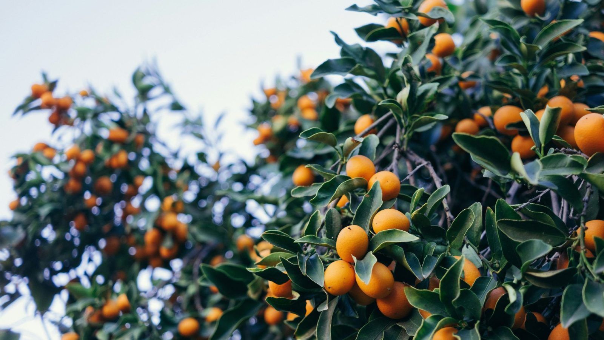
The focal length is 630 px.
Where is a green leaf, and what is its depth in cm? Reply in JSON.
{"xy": [486, 152], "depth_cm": 66.2}
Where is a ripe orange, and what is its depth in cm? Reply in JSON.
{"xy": [389, 221], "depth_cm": 69.1}
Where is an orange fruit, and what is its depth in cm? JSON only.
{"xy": [377, 282], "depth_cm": 66.4}
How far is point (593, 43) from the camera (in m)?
0.95
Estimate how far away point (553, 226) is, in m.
0.64
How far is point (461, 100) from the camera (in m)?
1.01
